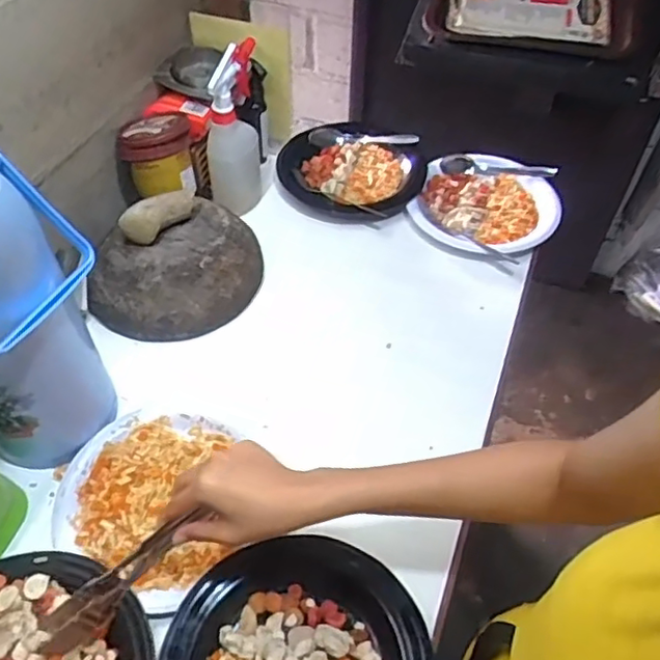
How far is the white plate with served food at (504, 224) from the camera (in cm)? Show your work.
Endpoints: (417, 196), (558, 227)
Real span ≈ 21.1 cm
Apparent span = √((558 − 417)² + (227 − 196)²) = 144 px
Focal length ≈ 650 px
Distance = focal length × real span / apparent span = 650 × 21.1 / 144 = 95.2 cm
